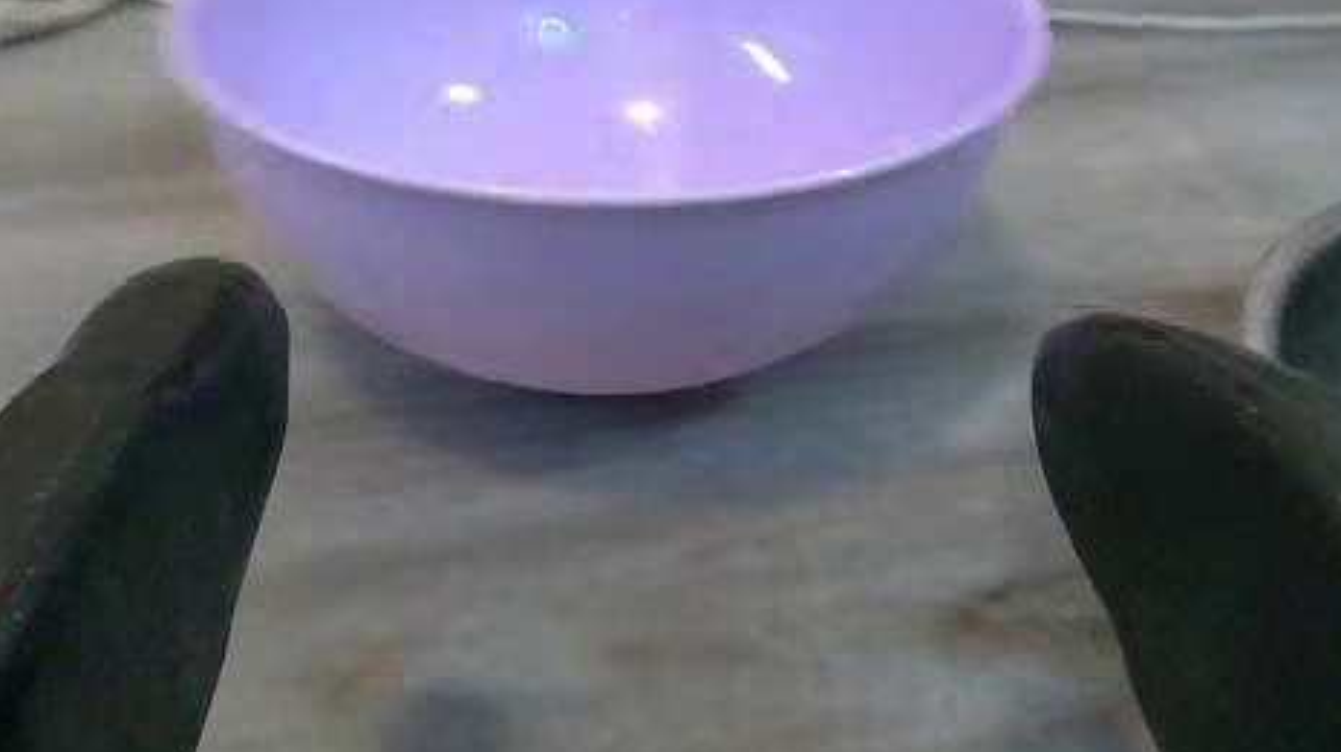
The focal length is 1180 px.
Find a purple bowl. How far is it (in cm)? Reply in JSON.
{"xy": [604, 102], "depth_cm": 23.9}
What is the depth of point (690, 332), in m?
0.16
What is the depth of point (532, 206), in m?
0.14
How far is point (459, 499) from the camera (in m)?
0.18
